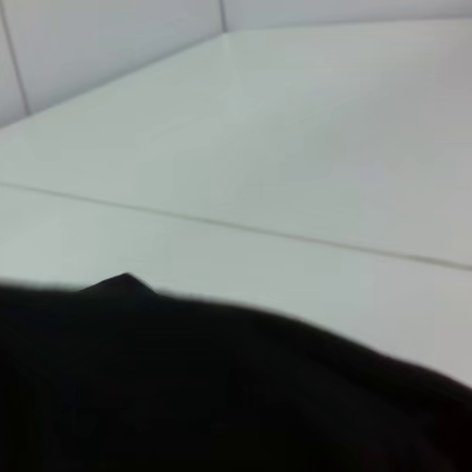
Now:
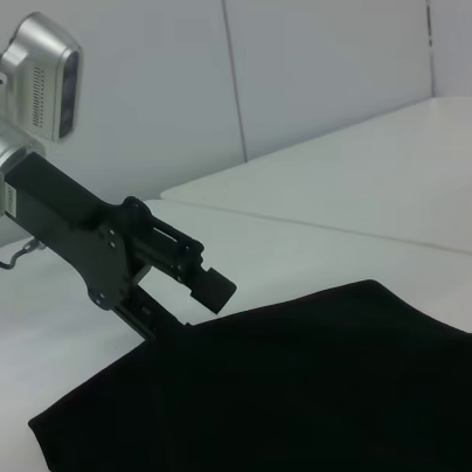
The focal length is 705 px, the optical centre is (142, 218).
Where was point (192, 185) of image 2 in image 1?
out of view
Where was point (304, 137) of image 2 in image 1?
[91, 83]
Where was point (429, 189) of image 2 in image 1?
[216, 146]
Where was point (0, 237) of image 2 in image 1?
out of view
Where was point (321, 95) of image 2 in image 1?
[106, 35]
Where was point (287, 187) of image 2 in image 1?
[69, 148]
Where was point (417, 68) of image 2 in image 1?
[205, 1]
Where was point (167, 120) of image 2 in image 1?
out of view
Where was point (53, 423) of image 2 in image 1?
out of view
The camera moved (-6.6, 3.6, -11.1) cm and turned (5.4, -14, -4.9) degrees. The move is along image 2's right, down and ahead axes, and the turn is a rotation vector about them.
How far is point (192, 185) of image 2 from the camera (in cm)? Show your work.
Same point in image 1: out of view, so can't triangulate
Estimated depth ≈ 95.9 cm
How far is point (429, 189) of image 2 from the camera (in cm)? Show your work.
Same point in image 1: (216, 146)
Lens distortion: small
With the camera's turn undone = (216, 146) rotated by (-5.4, 14, 4.9) degrees = (401, 225)
Shift in y = 225 - 189 = 36 px
Pixels from centre = 225 - 218 = 7 px
Depth = (focal length · move down - pixels from centre · move ahead) / shift = (705 · 3.6 - 7 · (-11.1)) / 36 = (2538 - (-77.7)) / 36 = 2615.7 / 36 = 72.7 cm
